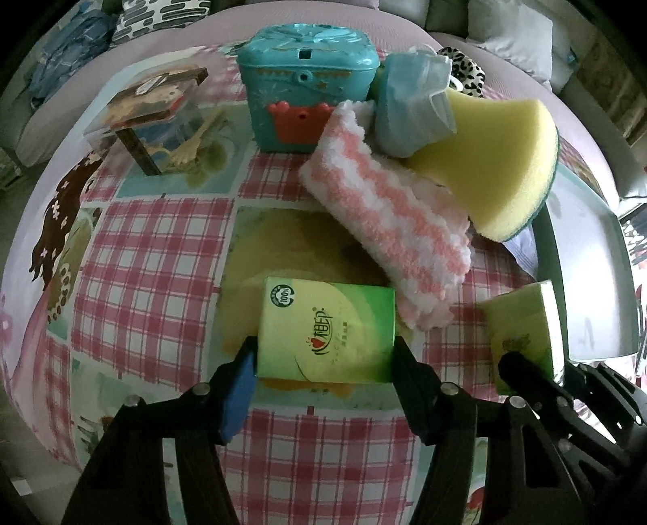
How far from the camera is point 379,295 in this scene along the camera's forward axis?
11.3cm

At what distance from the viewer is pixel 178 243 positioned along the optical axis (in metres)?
0.14

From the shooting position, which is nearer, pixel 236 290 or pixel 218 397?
pixel 218 397

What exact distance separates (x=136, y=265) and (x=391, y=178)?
0.16 m

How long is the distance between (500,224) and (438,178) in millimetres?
46

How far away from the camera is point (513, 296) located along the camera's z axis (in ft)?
0.35

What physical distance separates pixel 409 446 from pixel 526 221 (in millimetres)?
134

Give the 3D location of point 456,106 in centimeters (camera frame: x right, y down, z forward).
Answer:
(7.2, -9.2, 9.5)

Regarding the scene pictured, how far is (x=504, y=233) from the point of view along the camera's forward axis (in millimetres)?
95

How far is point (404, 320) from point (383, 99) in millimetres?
135

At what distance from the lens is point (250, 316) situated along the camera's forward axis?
0.13 meters

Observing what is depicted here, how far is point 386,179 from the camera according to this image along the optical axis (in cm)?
11.0

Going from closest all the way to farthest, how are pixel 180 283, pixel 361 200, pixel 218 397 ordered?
pixel 218 397, pixel 361 200, pixel 180 283

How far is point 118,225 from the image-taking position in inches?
5.39

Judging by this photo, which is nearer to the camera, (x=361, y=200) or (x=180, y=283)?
(x=361, y=200)

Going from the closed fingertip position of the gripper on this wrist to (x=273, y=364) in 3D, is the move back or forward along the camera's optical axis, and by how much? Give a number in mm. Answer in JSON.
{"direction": "back", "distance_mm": 30}

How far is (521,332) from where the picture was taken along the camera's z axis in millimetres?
99

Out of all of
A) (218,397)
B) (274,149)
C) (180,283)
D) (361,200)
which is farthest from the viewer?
(274,149)

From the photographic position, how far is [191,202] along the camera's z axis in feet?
0.48

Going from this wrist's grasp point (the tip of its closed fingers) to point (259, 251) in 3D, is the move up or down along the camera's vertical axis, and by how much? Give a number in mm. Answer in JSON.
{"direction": "up", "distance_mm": 50}

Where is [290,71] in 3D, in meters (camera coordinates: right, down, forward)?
(-0.016, -0.106, 0.093)

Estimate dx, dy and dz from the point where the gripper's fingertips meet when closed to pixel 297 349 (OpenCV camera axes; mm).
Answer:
(-10, -4, -28)

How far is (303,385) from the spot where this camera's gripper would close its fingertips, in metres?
0.03

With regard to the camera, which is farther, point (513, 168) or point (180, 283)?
point (180, 283)

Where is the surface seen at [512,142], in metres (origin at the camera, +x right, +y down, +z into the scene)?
(0.082, -0.058, 0.071)

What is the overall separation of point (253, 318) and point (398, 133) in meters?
0.13
